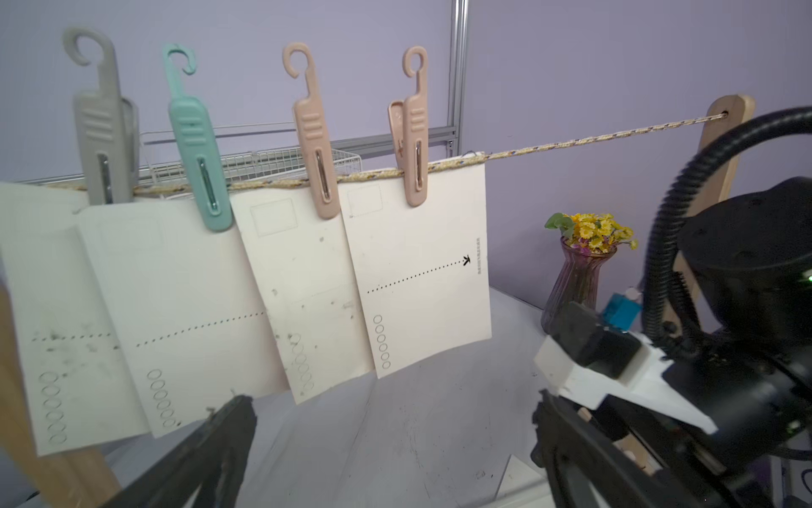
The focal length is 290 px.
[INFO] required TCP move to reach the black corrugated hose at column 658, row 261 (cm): 13.7 right / 1.4 up / 7.0 forward
